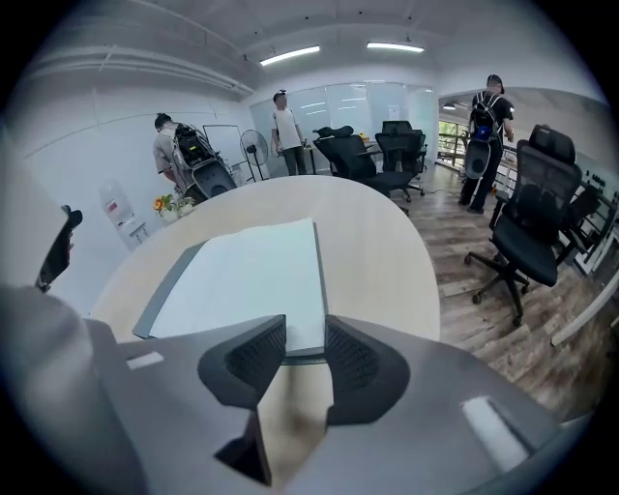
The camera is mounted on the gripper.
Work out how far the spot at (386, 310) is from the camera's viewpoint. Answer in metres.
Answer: 0.121 m
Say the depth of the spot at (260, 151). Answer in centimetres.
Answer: 275.7 cm
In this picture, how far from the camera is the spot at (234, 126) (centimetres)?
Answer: 260.8 cm
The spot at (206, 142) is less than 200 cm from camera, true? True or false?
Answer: true
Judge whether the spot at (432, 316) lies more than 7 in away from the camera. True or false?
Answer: false
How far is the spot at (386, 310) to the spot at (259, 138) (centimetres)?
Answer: 358.4 cm
